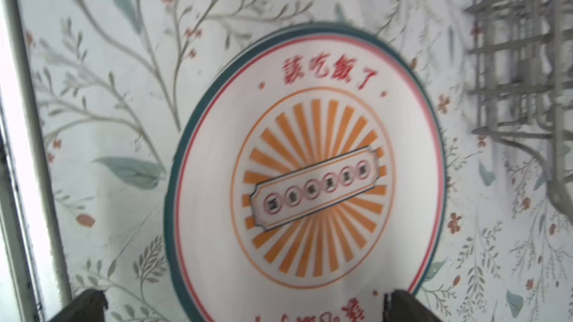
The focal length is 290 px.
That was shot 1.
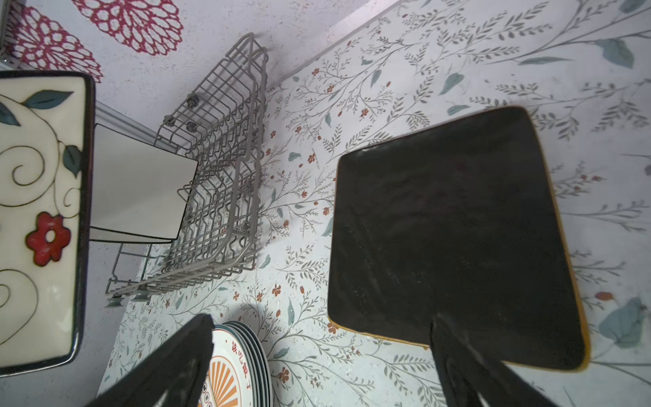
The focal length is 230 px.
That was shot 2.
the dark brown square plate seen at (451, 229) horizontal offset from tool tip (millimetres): 127 right
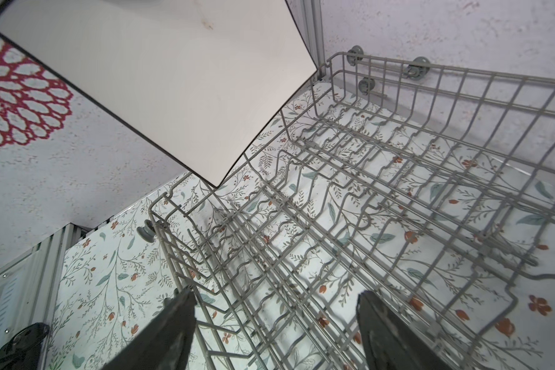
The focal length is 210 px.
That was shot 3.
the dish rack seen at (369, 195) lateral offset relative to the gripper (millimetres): 145 right
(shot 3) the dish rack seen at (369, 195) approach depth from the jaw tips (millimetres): 219
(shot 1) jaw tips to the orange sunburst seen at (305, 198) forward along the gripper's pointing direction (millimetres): 78
